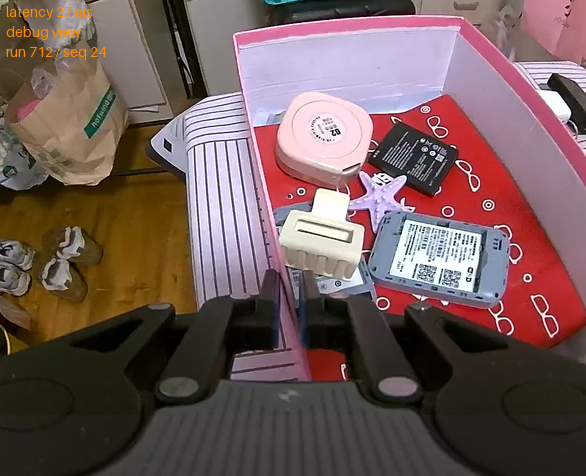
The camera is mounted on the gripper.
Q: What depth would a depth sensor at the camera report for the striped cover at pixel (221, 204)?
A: approx. 29 cm
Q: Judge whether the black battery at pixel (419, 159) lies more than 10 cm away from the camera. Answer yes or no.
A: yes
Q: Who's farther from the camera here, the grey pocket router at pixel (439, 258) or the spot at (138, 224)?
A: the spot at (138, 224)
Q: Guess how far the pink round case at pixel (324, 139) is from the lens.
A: approx. 28 cm
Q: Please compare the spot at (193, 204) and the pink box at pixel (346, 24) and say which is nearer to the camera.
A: the pink box at pixel (346, 24)
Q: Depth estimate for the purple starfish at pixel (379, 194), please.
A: approx. 29 cm
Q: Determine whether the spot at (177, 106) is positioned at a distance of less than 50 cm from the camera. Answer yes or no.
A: no
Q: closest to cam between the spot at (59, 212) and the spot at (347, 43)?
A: the spot at (347, 43)
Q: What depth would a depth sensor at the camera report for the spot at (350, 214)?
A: approx. 28 cm
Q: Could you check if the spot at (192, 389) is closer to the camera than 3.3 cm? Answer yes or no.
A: no
